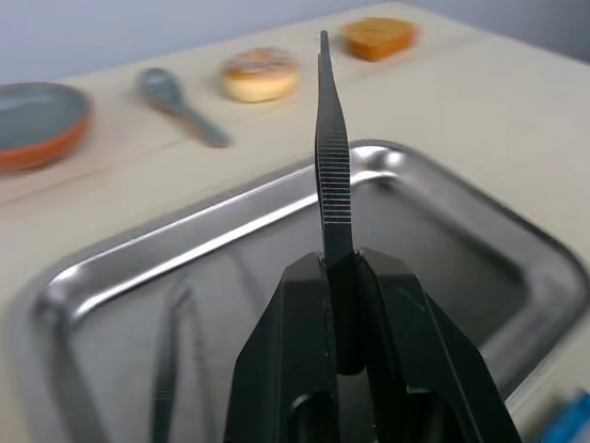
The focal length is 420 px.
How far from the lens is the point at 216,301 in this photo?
0.255m

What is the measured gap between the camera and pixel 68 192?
0.333 meters

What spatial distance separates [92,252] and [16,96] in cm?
25.2

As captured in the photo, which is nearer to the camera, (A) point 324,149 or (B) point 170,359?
(A) point 324,149

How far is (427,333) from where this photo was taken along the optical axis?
65 millimetres

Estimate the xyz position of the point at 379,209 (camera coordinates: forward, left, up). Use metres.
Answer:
(0.319, -0.065, 0.009)

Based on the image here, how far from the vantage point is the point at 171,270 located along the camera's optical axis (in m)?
0.271

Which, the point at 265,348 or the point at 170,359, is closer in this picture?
the point at 265,348

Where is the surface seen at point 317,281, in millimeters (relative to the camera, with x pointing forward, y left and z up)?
(77, -4, -11)

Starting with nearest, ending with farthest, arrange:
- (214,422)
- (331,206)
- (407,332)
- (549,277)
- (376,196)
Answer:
(407,332)
(331,206)
(214,422)
(549,277)
(376,196)

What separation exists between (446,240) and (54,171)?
324 millimetres

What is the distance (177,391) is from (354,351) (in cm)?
15.3

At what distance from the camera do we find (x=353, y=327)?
0.288ft

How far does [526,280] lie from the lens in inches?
10.37

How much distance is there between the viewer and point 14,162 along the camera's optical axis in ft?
1.115

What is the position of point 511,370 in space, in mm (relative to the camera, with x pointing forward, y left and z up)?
(211, -112, -77)

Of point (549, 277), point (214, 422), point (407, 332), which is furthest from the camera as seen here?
point (549, 277)

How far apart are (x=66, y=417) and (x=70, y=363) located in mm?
32

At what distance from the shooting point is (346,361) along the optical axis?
0.087 metres

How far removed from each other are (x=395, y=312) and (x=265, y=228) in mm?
238

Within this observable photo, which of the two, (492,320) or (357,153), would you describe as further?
(357,153)

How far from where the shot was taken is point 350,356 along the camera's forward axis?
0.087 metres
